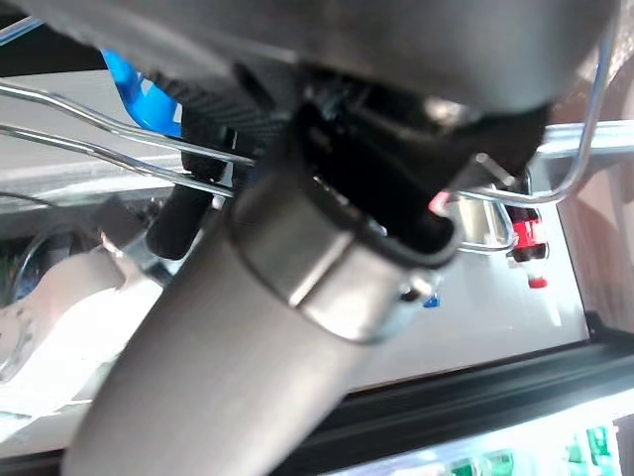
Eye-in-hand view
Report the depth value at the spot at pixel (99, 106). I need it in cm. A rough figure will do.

Roughly 50 centimeters

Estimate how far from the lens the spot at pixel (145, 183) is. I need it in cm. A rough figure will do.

Roughly 39 centimeters

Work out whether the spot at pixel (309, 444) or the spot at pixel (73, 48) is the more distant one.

The spot at pixel (73, 48)

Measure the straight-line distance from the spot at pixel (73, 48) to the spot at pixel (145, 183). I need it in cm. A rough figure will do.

Roughly 43 centimeters

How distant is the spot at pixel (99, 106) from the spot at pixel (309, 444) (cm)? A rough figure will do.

Roughly 63 centimeters

